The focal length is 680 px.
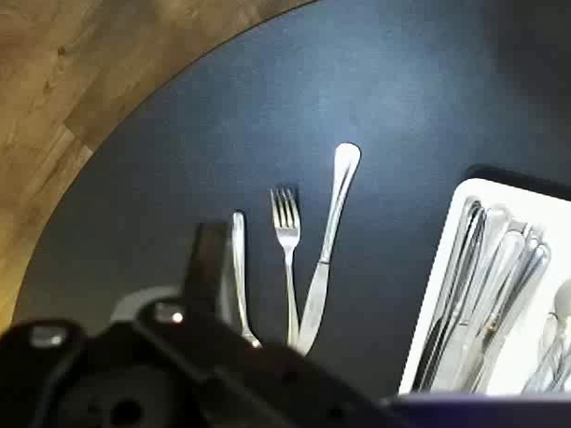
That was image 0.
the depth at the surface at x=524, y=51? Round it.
57 cm
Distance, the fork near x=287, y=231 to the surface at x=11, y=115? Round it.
132 cm
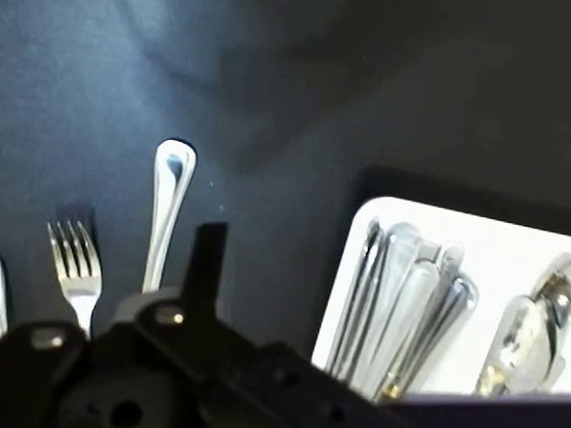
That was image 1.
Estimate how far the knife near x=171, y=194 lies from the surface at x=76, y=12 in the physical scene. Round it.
11 cm
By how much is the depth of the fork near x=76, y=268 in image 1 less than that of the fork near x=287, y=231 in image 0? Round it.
26 cm
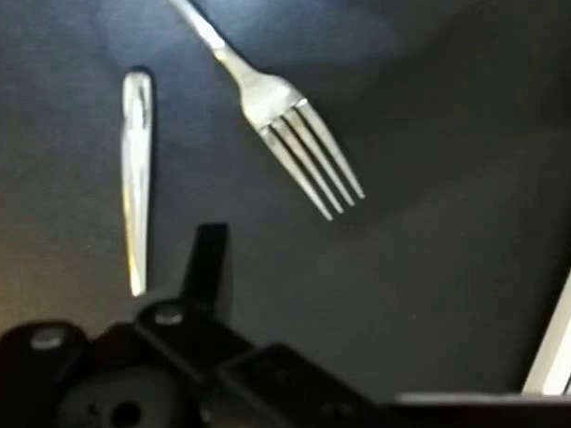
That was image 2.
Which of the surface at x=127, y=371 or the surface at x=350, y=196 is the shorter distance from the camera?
the surface at x=127, y=371
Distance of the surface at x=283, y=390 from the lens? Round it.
9 cm
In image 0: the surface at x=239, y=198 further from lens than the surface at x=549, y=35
yes
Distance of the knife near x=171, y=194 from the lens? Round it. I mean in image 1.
40 cm
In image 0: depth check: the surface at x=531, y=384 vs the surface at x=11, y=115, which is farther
the surface at x=11, y=115
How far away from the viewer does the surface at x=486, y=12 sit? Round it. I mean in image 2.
27 cm
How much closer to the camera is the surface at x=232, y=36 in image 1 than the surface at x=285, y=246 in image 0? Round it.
29 cm
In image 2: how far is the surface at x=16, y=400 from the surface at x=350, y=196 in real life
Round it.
22 cm
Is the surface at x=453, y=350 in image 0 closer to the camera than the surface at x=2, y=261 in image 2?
no
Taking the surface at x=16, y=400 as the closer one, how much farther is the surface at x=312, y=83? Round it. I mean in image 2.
19 cm
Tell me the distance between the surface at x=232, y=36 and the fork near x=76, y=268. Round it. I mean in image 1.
16 cm
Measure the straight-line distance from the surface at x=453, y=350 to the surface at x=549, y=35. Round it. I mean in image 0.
29 cm
